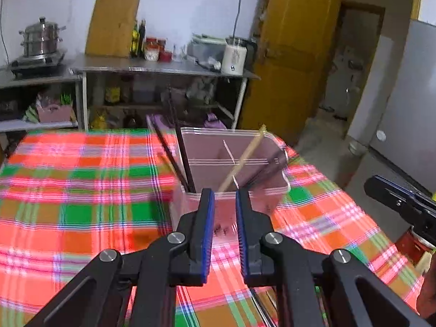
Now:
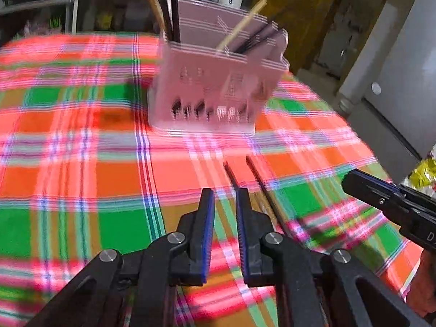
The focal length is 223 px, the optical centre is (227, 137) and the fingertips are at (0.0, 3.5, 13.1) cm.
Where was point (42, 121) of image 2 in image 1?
[83, 241]
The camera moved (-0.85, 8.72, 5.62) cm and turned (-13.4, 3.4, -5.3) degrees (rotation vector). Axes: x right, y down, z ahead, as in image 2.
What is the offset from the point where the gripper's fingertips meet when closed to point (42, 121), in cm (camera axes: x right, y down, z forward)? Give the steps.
Match in image 1: (83, 241)
Lens distortion: too large to triangulate
Depth ≈ 19.4 cm
Right of the camera ≈ -21.6 cm
Down from the camera ≈ -1.8 cm
From the fingertips = (right, down, depth) - fingertips = (-21.6, -1.8, 19.4) - (0.0, 3.5, 13.1) = (-21.6, -5.3, 6.3) cm
Is that point where the fingertips would close? no
